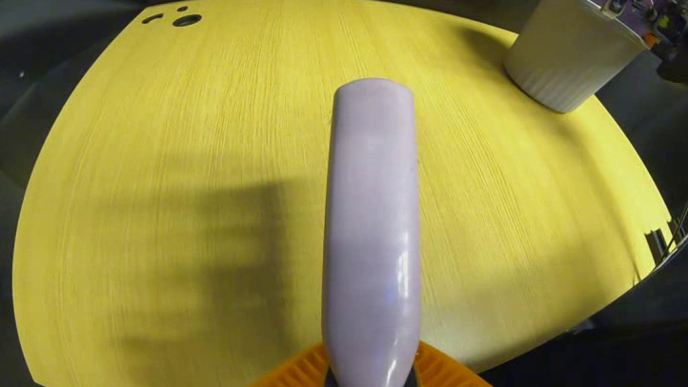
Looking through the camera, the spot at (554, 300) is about 262 mm away.
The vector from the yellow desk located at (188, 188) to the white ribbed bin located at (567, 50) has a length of 556 mm.
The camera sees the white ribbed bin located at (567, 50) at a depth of 332 mm.
